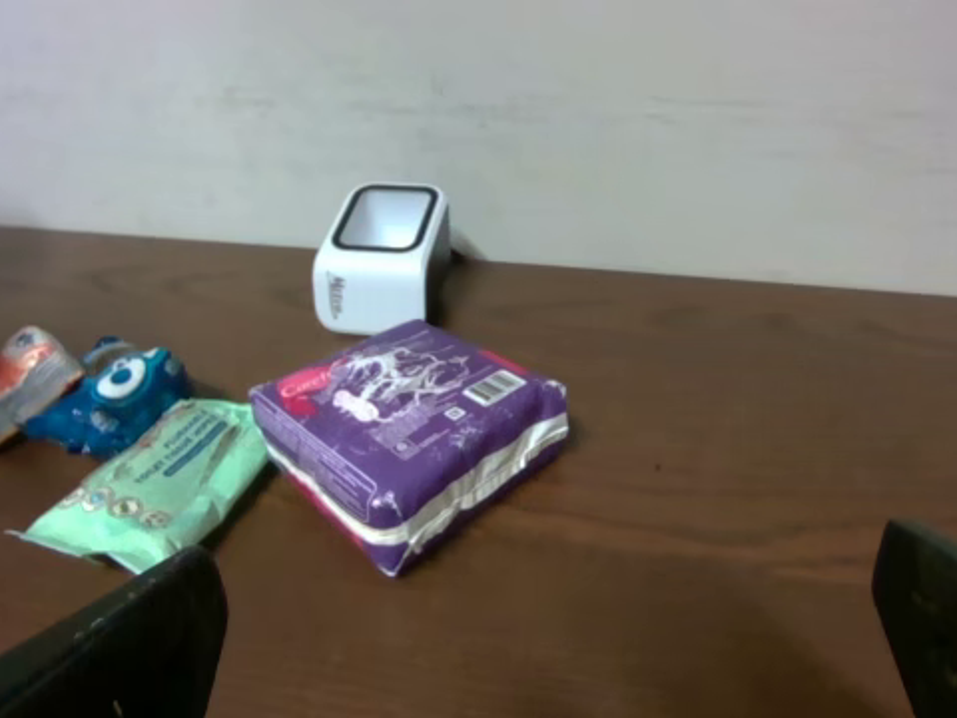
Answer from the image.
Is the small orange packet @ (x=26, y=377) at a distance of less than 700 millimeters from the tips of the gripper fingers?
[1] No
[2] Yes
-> 2
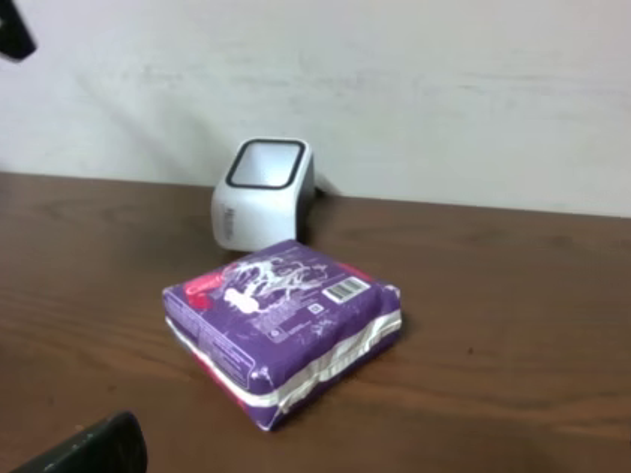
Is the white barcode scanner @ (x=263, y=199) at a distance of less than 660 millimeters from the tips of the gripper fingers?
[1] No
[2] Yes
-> 2
